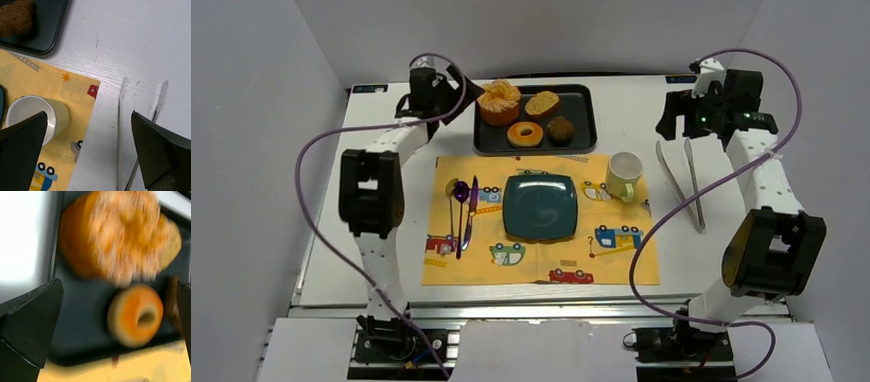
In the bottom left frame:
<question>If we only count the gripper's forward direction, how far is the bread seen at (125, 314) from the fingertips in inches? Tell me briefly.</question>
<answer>Roughly 1.4 in.</answer>
